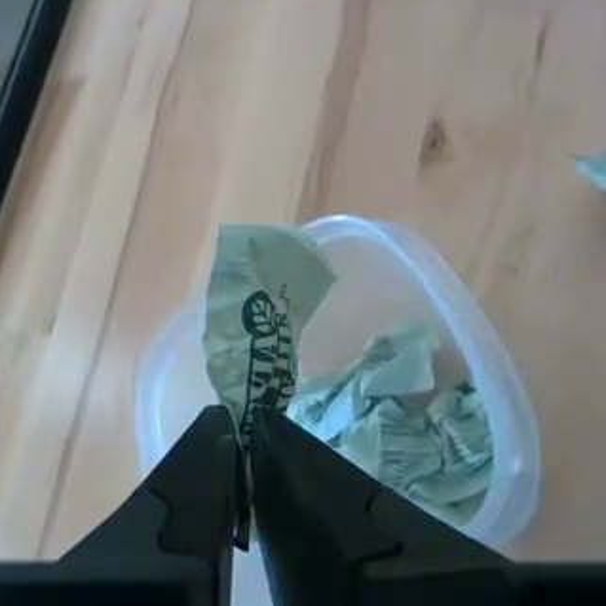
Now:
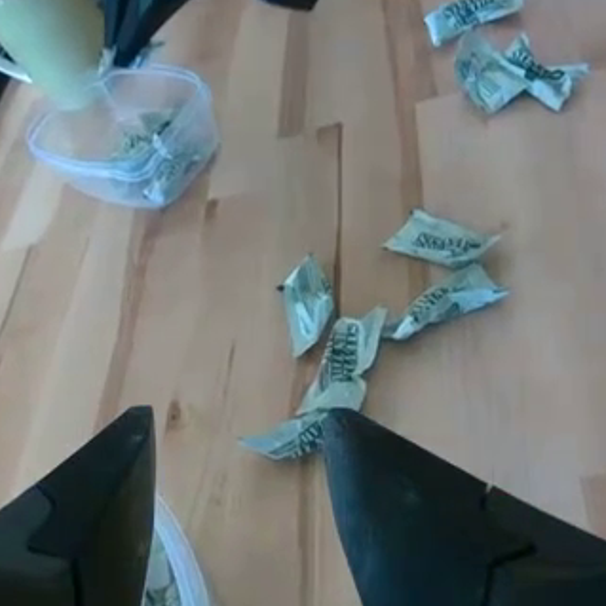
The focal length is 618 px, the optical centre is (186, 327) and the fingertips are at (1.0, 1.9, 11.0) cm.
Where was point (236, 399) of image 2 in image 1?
[554, 102]
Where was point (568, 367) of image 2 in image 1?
out of view
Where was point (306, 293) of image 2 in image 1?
out of view
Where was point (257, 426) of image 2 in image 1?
out of view
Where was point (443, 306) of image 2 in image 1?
out of view
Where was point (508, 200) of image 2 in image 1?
out of view
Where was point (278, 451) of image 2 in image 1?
out of view
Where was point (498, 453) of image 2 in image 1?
out of view
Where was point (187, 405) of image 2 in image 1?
[457, 124]
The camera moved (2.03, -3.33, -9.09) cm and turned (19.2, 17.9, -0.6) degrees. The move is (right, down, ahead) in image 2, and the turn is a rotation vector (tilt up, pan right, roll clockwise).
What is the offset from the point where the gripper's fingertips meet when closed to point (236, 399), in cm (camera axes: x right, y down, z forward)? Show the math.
Match in image 1: (554, 102)
Lens distortion: small
Without the rotation = (554, 102) rotated by (-19.2, -17.9, 0.6) degrees = (315, 335)
Disparity in x = 315 − 236 = 79 px
Pixels from centre = 315 − 186 = 129 px
Depth = (focal length × move right − pixels from centre × move ahead) ÷ disparity = (618 × 2.03 − 129 × (-9.09)) ÷ 79 = (1254.54 − (-1172.61)) ÷ 79 = 2427.15 ÷ 79 = 30.7 cm
Right of the camera = (x − centre x) × depth ÷ focal length = (236 − 186) × 30.7 ÷ 618 = 2.5 cm
Down from the camera = (y − centre y) × depth ÷ focal length = (399 − 327) × 30.7 ÷ 618 = 3.6 cm
Offset = (right, down, depth) − fingertips = (2.5, 3.6, 30.7) − (1.0, 1.9, 11.0) = (1.5, 1.7, 19.7) cm
Between the fingers? no
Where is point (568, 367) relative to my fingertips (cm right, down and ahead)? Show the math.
Match in image 1: out of view, so can't triangulate
Estimated depth ≈ 24.2 cm
Right of the camera ≈ 15.2 cm
Down from the camera ≈ 1.6 cm
Offset = (right, down, depth) − fingertips = (15.2, 1.6, 24.2) − (1.0, 1.9, 11.0) = (14.2, -0.3, 13.2) cm
Between the fingers? no
